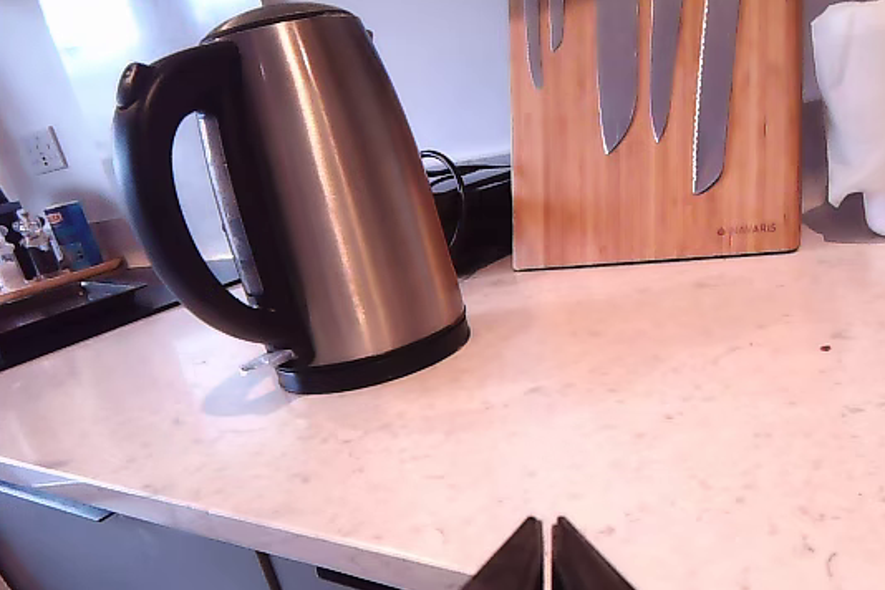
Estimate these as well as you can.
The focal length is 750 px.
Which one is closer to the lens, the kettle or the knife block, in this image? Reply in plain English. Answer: Between the kettle and the knife block, the one more in the foreground is the kettle.
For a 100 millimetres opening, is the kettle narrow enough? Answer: no
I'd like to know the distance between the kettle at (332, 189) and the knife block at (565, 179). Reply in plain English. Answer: Straight-line distance, the kettle to the knife block: 308 millimetres.
